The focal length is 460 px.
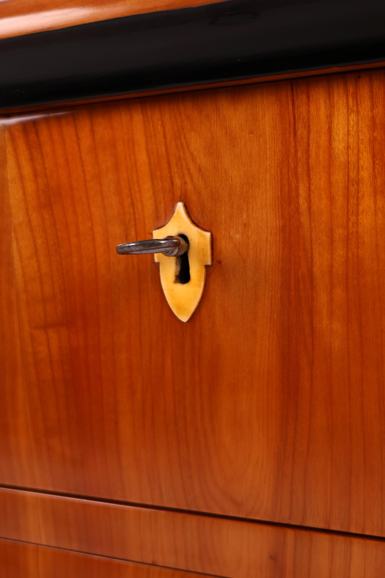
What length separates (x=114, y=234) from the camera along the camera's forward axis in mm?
271

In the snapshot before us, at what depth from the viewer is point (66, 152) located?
0.28 metres

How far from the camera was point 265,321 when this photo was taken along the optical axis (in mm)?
247

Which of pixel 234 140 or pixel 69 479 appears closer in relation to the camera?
pixel 234 140

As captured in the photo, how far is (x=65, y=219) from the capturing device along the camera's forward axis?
280 millimetres

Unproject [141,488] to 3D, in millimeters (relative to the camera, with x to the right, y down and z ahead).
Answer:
(-31, 120, 278)

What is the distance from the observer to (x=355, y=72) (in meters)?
0.22

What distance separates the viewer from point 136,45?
226mm

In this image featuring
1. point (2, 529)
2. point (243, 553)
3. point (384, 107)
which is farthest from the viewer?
point (2, 529)

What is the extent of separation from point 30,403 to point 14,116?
179 mm

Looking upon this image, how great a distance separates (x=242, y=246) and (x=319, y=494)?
137mm

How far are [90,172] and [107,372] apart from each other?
0.12 m

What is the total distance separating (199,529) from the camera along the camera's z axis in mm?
269

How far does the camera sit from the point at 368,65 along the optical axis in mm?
213

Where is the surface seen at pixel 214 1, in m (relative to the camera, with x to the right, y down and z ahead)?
(0.01, -0.13, 0.21)

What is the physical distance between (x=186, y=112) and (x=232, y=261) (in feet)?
0.27

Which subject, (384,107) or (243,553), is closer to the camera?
(384,107)

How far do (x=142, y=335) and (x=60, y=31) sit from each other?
6.5 inches

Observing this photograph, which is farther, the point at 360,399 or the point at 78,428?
the point at 78,428

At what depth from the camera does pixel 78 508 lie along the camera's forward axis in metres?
0.29

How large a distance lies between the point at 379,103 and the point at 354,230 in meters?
0.06

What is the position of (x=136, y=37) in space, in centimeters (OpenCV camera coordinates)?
(-3, -12, 22)

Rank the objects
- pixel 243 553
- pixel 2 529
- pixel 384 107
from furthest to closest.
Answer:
pixel 2 529 > pixel 243 553 > pixel 384 107
